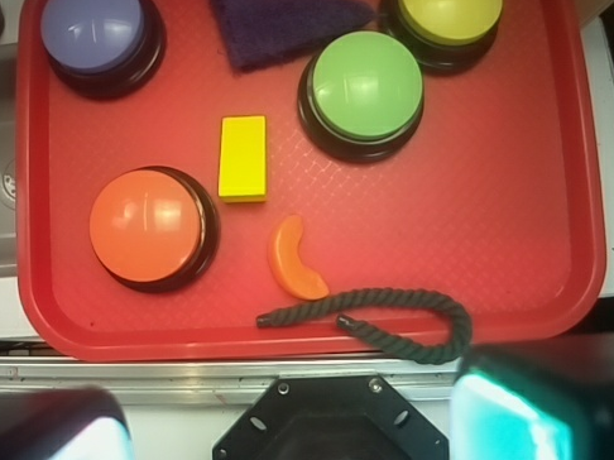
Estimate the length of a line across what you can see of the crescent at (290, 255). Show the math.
Real size ~ 5.5 cm
Endpoints: (279, 225), (308, 300)
Size in the image = sqrt((308 - 279)**2 + (300 - 225)**2) = 80 px
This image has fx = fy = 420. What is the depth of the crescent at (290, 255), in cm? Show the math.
Depth = focal length * real size / size in the image = 420 * 5.5 / 80 = 28.9 cm
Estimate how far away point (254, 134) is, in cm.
29.0
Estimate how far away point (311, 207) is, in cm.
29.9
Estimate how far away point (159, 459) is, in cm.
30.2
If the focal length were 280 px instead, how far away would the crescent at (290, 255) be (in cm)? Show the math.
Depth = focal length * real size / size in the image = 280 * 5.5 / 80 = 19.2 cm
